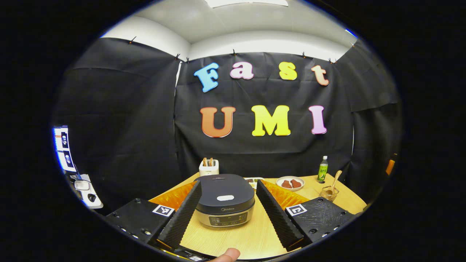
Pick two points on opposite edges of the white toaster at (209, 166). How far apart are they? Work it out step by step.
Real span ~ 12.5 cm
Edges: (198, 168), (219, 166)
Span in the image = sqrt((219 - 198)**2 + (168 - 166)**2) = 21 px
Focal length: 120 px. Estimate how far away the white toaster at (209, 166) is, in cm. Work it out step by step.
Depth = focal length * real span / span in the image = 120 * 12.5 / 21 = 71.4 cm
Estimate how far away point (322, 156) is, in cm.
83.9
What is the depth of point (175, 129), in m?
1.027
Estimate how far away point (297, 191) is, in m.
0.537
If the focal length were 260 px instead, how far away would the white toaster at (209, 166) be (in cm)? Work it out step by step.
Depth = focal length * real span / span in the image = 260 * 12.5 / 21 = 154.8 cm
